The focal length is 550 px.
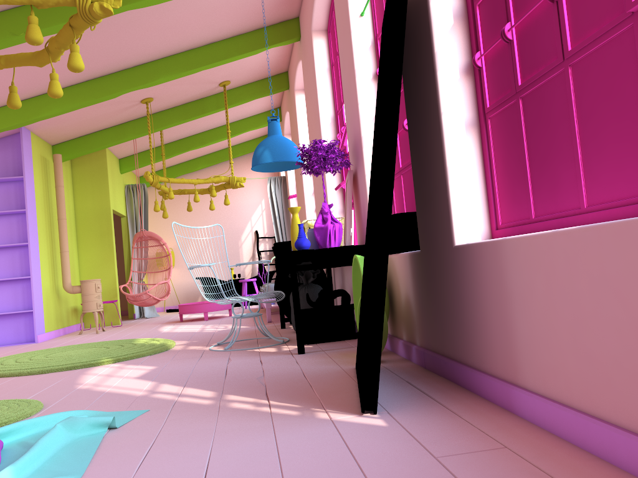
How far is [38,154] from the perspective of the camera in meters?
8.34

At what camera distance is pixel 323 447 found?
2.02 metres

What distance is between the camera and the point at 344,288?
5.91 m

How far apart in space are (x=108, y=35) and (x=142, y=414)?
495 centimetres

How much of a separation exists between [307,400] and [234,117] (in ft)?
30.1

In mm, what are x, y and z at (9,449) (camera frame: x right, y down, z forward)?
(-1332, 879, 2375)

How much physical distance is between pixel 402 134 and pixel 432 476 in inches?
115

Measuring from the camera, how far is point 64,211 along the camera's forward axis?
28.0ft

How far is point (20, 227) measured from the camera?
7.93m

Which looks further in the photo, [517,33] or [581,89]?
[517,33]

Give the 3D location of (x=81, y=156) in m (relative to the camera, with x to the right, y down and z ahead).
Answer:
(-4.28, -1.61, 9.99)

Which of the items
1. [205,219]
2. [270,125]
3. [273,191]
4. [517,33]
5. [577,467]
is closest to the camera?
[577,467]

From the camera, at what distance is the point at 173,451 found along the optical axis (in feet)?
7.00

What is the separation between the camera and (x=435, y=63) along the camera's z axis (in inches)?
110

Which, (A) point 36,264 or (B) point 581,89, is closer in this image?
(B) point 581,89

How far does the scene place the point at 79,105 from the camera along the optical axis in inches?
282

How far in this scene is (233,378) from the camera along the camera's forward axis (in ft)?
11.7

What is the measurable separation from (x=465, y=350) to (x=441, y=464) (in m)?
1.04

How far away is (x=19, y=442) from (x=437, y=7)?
2.87 m

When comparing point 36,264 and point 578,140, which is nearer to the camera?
point 578,140

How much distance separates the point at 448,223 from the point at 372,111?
205cm

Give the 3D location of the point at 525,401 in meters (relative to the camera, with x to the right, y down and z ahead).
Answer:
(0.78, 0.59, 2.10)

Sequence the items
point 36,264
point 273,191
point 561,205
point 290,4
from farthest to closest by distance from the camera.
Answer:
point 273,191
point 36,264
point 290,4
point 561,205
